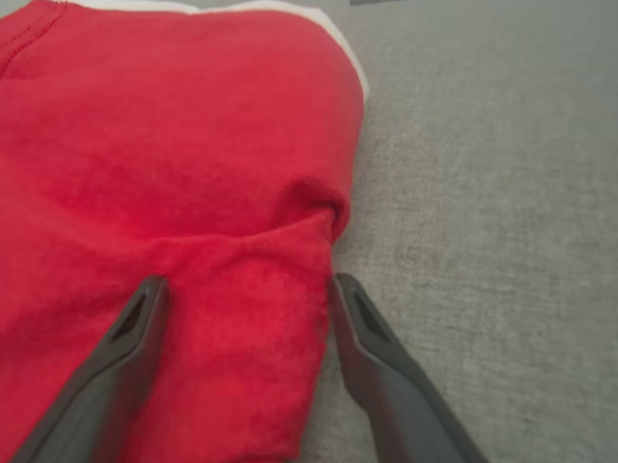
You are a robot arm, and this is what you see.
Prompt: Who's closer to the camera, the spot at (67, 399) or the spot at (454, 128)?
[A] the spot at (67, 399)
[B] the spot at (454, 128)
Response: [A] the spot at (67, 399)

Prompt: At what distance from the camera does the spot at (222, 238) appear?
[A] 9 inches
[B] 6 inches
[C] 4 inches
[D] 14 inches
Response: [C] 4 inches

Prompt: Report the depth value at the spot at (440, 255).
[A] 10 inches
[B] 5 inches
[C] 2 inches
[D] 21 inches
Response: [B] 5 inches

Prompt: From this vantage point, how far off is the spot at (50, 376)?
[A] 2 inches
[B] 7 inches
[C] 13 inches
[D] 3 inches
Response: [D] 3 inches

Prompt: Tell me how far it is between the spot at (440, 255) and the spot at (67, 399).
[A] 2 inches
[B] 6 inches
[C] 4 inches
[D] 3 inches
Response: [C] 4 inches

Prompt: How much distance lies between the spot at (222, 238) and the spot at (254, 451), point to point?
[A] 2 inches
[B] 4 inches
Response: [A] 2 inches

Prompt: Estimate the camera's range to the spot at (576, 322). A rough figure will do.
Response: 4 inches.

